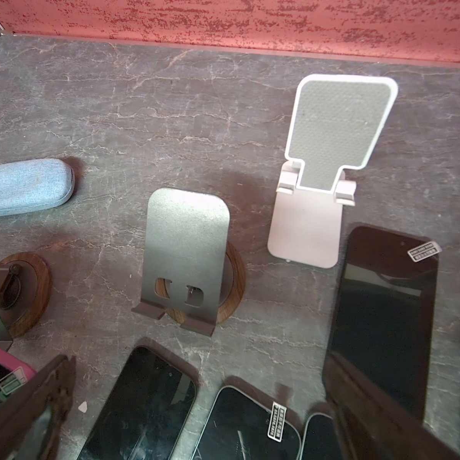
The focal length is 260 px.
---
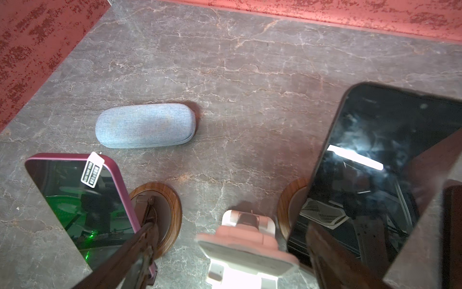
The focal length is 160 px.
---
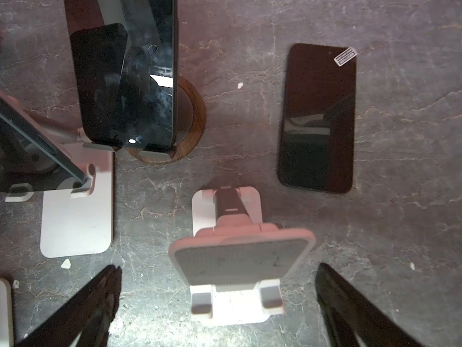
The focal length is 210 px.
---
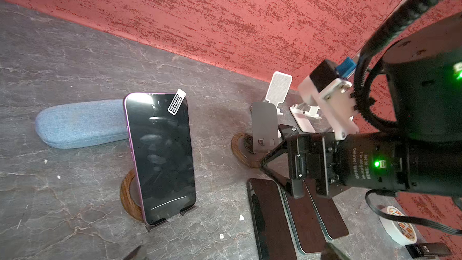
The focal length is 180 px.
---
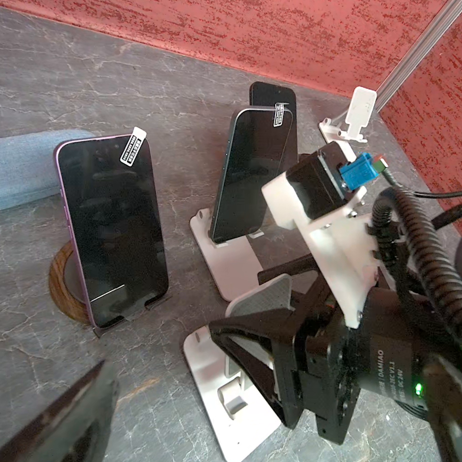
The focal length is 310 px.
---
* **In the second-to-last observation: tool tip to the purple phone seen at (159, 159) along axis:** 123 mm
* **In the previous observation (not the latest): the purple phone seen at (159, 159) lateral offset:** Left: 86 mm
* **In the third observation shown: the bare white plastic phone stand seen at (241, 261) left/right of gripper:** Right
